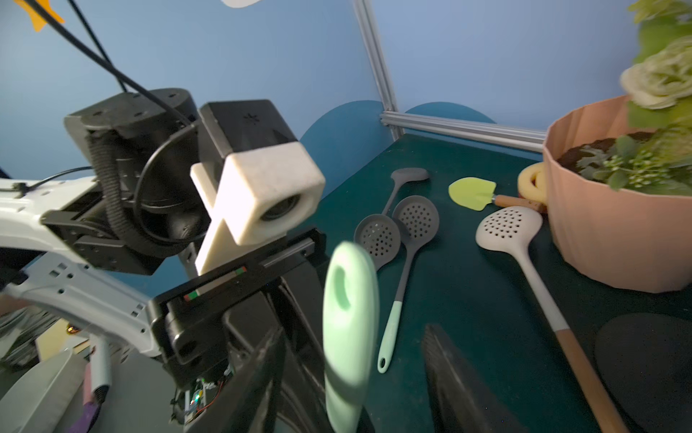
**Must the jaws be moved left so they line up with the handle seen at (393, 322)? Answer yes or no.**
no

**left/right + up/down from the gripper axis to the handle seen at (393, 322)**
right: 7.7 cm; down: 26.6 cm

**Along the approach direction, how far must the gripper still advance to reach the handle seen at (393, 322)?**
22.3 cm

